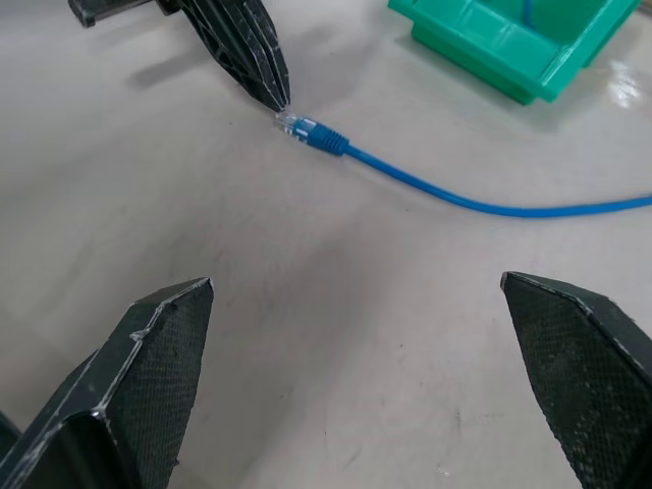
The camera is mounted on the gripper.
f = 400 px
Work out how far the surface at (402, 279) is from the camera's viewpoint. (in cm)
17.8 centimetres.
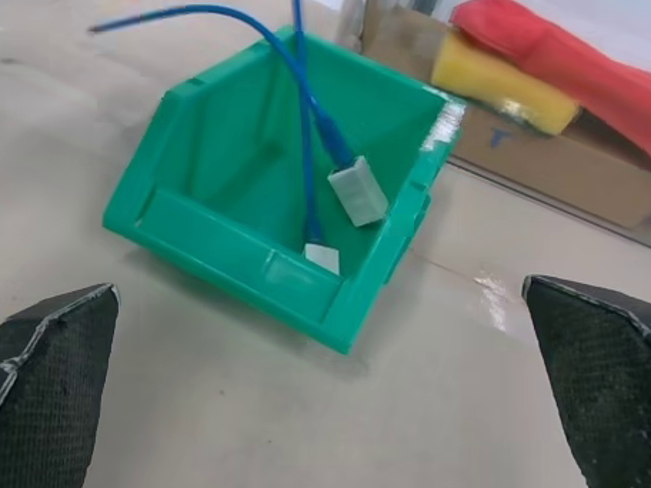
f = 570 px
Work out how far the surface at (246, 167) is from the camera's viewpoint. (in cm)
31.2 centimetres.
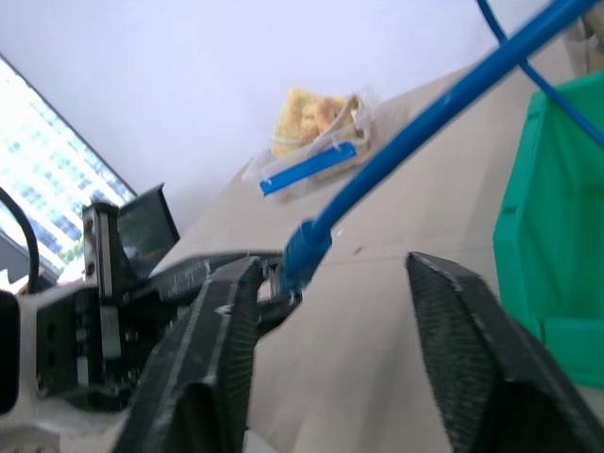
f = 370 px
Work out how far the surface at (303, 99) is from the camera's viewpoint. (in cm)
53.0 centimetres.
